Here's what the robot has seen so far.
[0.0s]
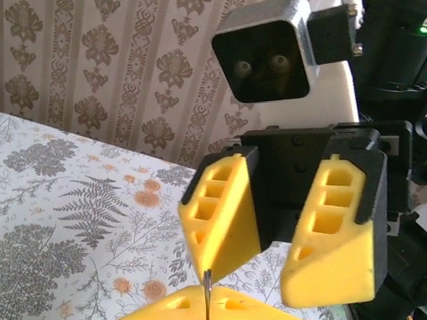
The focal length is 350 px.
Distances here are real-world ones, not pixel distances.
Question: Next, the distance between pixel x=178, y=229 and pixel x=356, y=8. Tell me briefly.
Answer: The distance is about 0.410 m.

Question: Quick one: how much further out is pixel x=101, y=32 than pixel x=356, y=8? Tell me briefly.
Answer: 0.477 m behind.

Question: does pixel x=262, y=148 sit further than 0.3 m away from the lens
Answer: no

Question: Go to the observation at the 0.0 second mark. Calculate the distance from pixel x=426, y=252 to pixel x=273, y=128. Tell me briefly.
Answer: Roughly 0.306 m.

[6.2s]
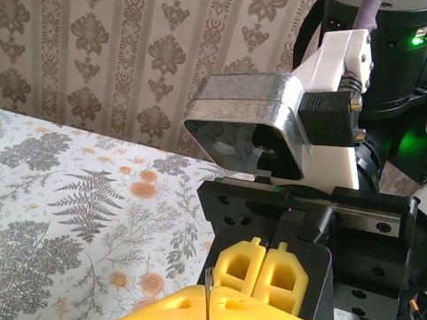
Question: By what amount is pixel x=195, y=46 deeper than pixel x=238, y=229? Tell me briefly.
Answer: 0.459 m more distance.

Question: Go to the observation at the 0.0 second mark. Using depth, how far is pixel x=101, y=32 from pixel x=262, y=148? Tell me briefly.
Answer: Around 0.541 m.

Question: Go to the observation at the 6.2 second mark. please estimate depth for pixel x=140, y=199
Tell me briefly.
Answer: Estimated at 0.519 m.

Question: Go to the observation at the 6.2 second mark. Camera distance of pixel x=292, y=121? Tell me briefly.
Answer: About 0.115 m from the camera.

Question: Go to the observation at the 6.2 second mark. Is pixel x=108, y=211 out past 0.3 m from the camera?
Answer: yes

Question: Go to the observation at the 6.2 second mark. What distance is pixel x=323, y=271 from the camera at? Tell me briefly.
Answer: The camera is 0.129 m from pixel x=323, y=271.

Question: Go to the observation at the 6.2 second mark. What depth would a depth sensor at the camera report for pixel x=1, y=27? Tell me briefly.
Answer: Roughly 0.618 m from the viewpoint.

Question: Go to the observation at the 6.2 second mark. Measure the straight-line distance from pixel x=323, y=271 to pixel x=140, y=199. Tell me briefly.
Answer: Around 0.419 m, point to point.

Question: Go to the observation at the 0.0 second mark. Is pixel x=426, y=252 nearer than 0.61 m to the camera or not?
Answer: yes

